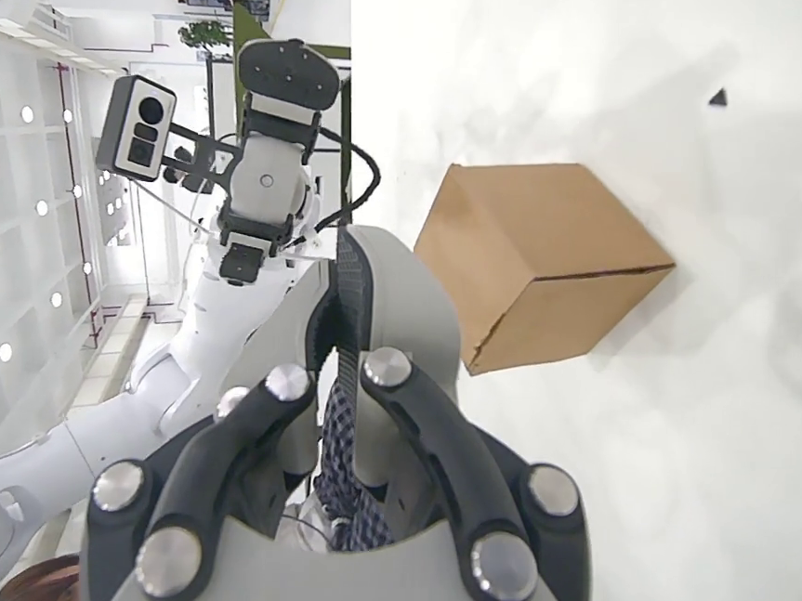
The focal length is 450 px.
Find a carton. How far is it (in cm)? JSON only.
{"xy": [545, 259], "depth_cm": 18.8}
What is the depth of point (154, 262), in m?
6.29
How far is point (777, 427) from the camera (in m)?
0.16
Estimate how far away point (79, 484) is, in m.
0.47
